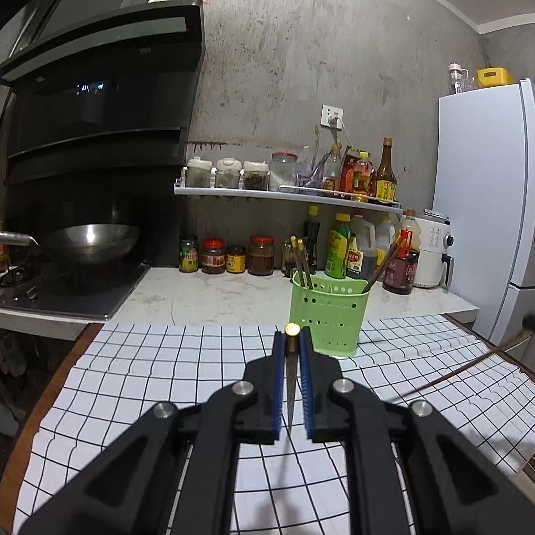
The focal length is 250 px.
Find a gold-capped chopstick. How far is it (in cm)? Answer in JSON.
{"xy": [291, 330], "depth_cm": 11.4}
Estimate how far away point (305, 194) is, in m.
0.798
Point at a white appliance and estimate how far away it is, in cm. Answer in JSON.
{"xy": [433, 251], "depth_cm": 86.0}
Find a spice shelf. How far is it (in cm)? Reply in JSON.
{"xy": [285, 193], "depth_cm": 74.8}
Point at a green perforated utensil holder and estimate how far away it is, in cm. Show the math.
Position in the image: (329, 311)
Opposite edges: (290, 306), (363, 320)
Size in the image = sqrt((363 - 290)^2 + (320 - 306)^2) = 74 px
Real size ≈ 13.6 cm
Depth = focal length * real size / size in the image = 250 * 13.6 / 74 = 45.9 cm
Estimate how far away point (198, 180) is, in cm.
70.8
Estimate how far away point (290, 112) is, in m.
0.787
